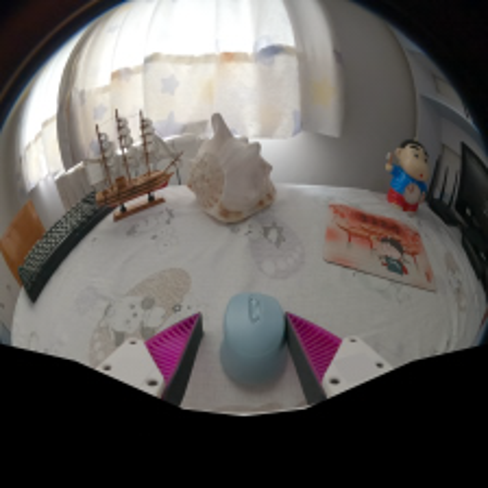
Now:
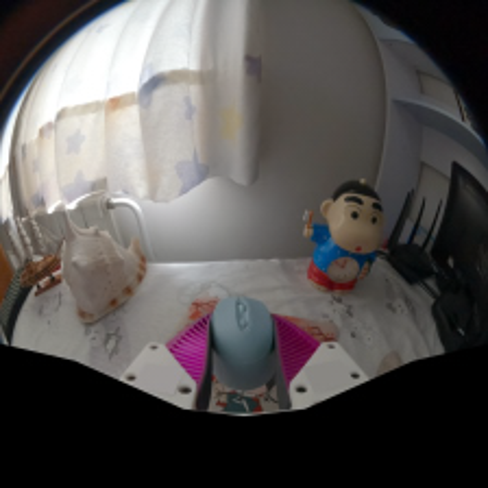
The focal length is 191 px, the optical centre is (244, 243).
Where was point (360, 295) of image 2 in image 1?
[420, 217]
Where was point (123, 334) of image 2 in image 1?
[282, 225]
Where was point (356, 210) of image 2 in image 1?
[416, 153]
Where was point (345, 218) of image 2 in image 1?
[411, 157]
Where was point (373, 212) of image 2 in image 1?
[425, 156]
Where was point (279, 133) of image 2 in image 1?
[353, 106]
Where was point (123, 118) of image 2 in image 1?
[238, 70]
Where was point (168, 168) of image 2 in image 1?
[288, 113]
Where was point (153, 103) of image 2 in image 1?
[276, 64]
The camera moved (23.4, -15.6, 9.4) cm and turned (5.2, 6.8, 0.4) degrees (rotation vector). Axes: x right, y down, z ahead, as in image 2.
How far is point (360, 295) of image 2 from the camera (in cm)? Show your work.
In image 1: (420, 217)
Lens distortion: too large to triangulate
Estimated depth: about 34.6 cm
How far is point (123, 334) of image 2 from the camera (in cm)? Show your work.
In image 1: (282, 225)
Lens distortion: too large to triangulate
Estimated depth: about 24.6 cm
